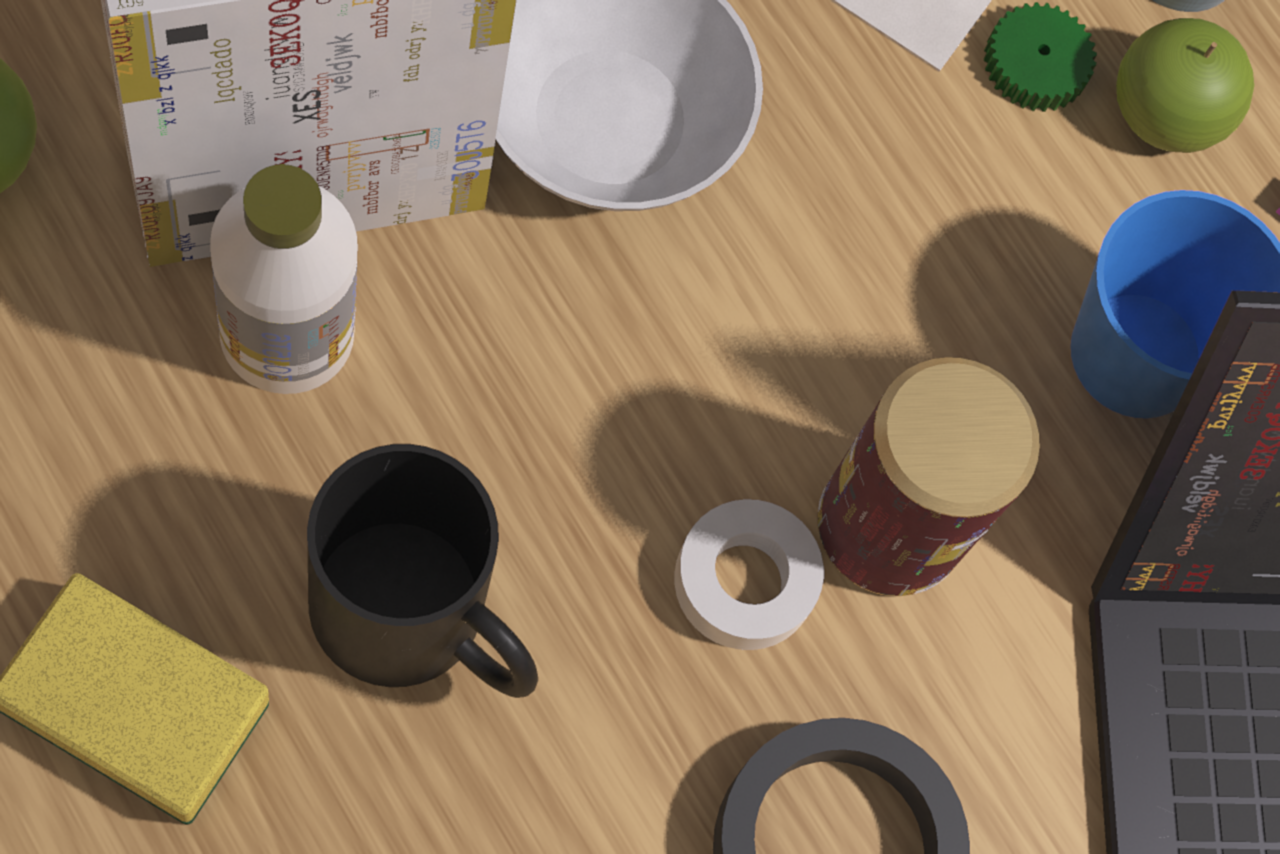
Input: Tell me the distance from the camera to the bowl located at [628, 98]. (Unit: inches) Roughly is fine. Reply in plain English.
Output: About 43 inches from the camera.
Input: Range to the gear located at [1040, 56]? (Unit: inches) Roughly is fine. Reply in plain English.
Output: It's 44 inches away.
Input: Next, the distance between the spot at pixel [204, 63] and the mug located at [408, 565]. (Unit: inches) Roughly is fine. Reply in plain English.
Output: It comes to 9 inches.
